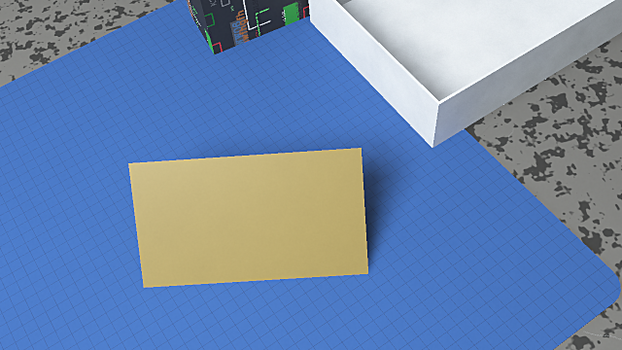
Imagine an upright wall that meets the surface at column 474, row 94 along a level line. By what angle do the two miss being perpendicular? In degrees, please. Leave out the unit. 90
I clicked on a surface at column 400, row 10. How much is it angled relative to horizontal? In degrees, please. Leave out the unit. 0
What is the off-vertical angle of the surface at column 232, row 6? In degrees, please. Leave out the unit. 0
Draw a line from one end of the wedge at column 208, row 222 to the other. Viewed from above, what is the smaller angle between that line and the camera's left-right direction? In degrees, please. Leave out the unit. 2
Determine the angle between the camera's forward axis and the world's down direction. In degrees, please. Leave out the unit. 33
